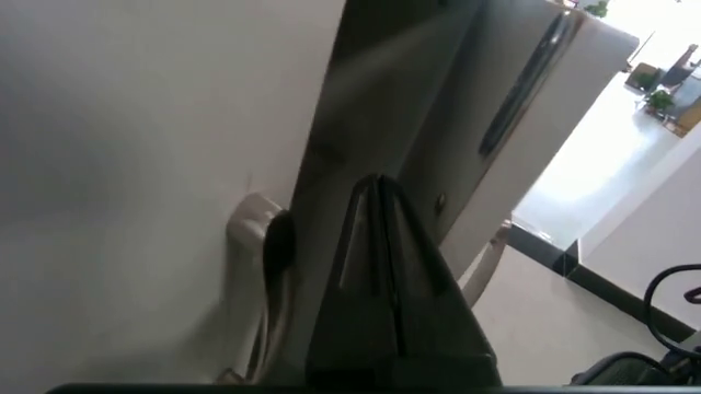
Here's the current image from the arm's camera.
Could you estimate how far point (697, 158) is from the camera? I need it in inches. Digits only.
43.2
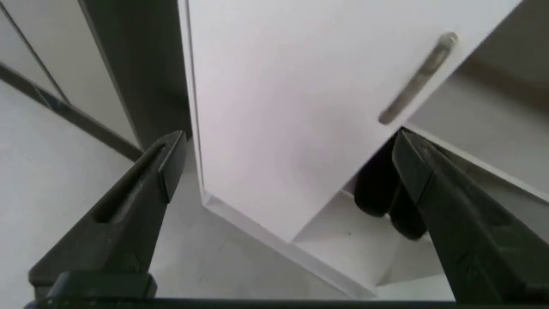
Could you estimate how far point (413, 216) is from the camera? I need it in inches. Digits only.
19.5
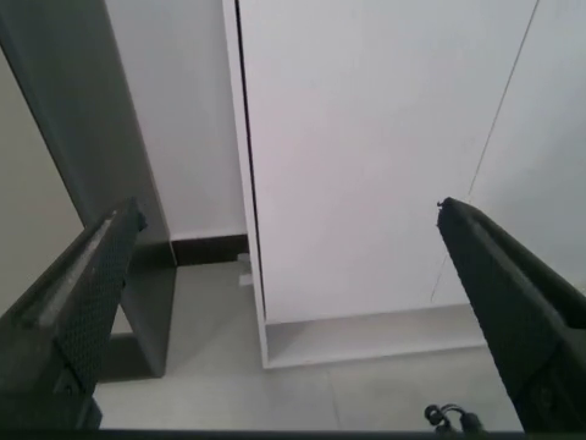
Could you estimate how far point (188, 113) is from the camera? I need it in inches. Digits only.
23.5
